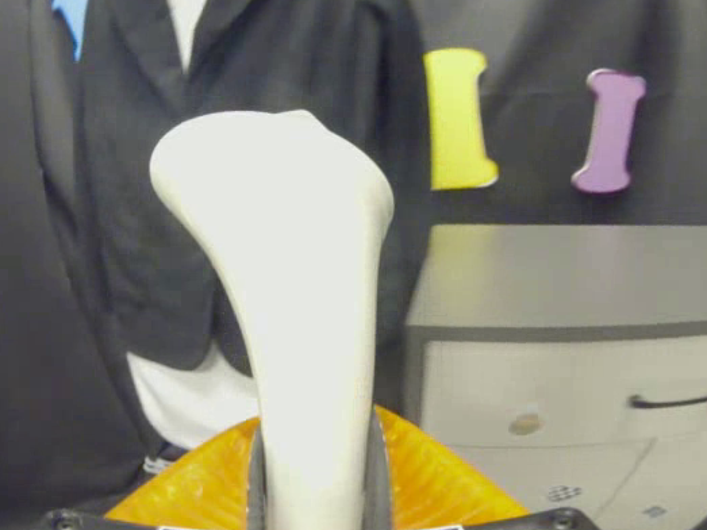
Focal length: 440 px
the white garment steamer seen at (285, 291) depth value	137 mm.
the white shirt seen at (187, 7) z-depth	401 mm.
pixel (488, 107)–the grey-topped cabinet seen at (622, 291) distance	550 mm.
sensor-to-pixel (488, 107) distance	780 mm.
viewer distance to the grey-topped cabinet seen at (622, 291)	378 mm.
farther one between pixel (56, 449) and the black jacket seen at (257, 75)	Pixel (56, 449).
